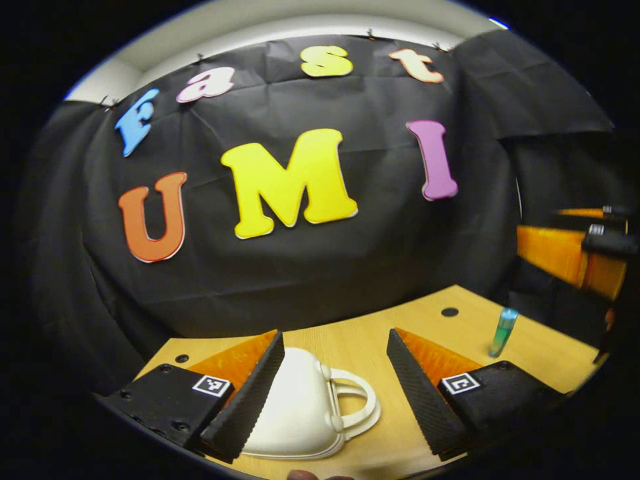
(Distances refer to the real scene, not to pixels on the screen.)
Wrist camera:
Q: How much is the distance from the spot at (372, 99) to the spot at (333, 203)?
A: 44.7 cm.
Q: Along the viewing direction, how far away is the spot at (372, 99)?
A: 54.7 cm.
Q: Checking: how far is the spot at (385, 214) from my camera right now?
A: 58.7 cm.
